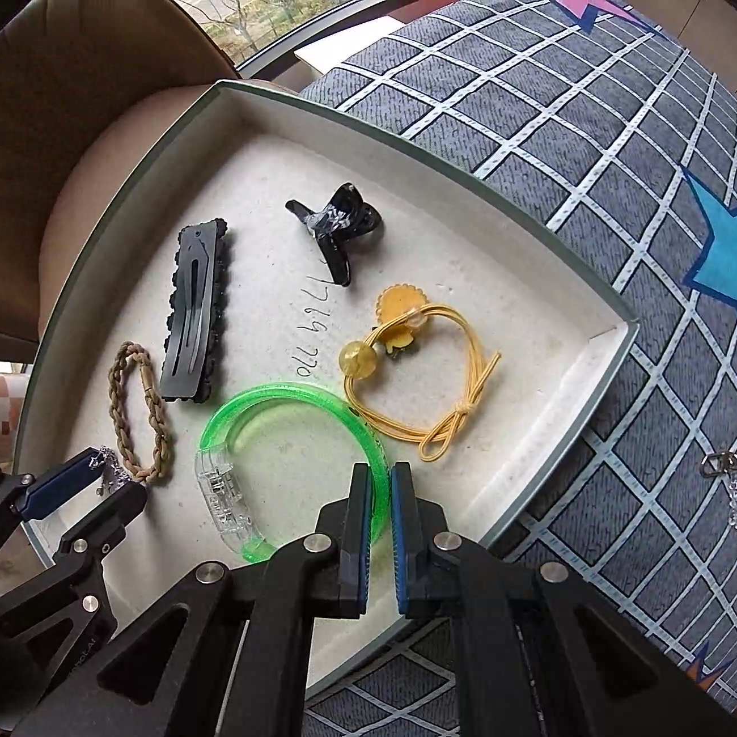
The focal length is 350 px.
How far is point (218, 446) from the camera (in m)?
0.132
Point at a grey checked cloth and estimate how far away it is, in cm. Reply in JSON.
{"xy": [584, 126], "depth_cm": 12.3}
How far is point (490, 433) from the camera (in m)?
0.126
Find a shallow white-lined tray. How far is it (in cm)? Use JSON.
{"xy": [250, 149], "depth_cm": 13.8}
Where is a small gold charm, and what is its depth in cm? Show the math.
Pixel: (398, 300)
Endpoints: (397, 285), (409, 345)
Apparent span = √((409 − 397)² + (345 − 285)²) = 61 px
Real span ≈ 2.3 cm
Depth = focal length × real span / apparent span = 350 × 2.3 / 61 = 13.2 cm
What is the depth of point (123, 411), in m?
0.144
